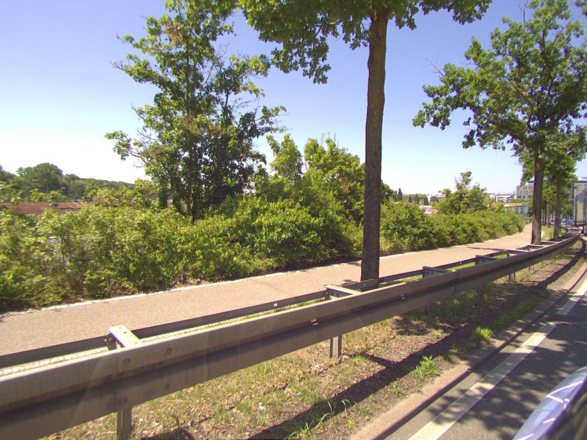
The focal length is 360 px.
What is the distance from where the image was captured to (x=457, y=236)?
16432mm

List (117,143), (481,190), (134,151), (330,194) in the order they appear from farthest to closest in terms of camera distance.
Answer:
(481,190) > (330,194) > (117,143) > (134,151)

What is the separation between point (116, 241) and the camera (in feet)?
19.2

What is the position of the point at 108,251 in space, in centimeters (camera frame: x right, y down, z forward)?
(-360, 59, 685)

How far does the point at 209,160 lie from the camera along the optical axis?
10.2 metres

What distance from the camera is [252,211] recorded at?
8.89 m

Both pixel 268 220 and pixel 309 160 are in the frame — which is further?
pixel 309 160

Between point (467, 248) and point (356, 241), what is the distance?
669cm

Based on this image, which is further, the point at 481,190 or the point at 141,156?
the point at 481,190

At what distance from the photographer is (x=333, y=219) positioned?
31.7 ft

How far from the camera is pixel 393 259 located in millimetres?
10192

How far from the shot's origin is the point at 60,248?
5049 mm

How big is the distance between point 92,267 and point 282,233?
12.7ft

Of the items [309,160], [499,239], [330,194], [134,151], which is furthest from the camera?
[499,239]

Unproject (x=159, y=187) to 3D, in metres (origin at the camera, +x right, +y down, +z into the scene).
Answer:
(-3.55, -0.81, 9.39)

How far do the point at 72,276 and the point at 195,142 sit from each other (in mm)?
4623

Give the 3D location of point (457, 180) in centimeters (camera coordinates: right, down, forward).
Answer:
(1399, -327, 3245)

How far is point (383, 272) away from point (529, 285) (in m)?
2.65

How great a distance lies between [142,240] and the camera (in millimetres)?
5724

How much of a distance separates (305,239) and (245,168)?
270 cm

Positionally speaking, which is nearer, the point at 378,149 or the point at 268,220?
the point at 378,149

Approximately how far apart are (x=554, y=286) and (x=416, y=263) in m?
2.94

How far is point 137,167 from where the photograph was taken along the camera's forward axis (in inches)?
350
